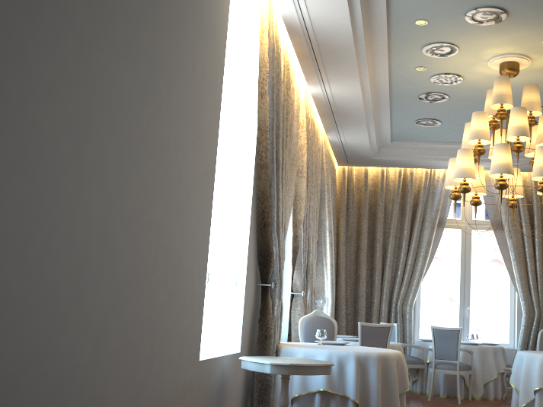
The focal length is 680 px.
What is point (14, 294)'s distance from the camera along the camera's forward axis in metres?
2.67

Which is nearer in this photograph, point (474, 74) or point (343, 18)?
point (343, 18)

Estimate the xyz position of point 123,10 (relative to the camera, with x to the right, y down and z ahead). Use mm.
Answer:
(-764, -1003, 3560)

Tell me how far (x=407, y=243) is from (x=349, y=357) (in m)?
6.31

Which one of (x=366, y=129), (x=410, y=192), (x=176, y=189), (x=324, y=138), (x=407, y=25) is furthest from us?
(x=410, y=192)

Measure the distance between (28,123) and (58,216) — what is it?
1.48ft

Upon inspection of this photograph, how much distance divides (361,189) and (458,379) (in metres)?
4.43

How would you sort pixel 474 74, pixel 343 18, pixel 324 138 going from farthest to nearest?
pixel 324 138
pixel 474 74
pixel 343 18

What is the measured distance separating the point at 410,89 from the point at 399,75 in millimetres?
547

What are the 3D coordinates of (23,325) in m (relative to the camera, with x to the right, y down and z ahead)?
(-0.98, 0.48, 2.74)

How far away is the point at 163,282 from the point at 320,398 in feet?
9.39

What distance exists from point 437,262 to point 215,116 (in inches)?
590

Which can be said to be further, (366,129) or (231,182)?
(366,129)

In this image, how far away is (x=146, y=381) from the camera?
4.09 m

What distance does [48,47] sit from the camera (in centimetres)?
285

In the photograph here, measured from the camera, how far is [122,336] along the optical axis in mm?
3715

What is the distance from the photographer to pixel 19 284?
2705 mm

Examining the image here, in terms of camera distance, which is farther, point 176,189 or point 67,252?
point 176,189

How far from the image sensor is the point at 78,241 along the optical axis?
10.4 feet

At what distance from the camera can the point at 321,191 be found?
1140 cm

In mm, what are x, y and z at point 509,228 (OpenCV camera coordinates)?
(4411, 465, 12261)

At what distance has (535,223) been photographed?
12255mm

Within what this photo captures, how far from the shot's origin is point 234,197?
6.74 metres
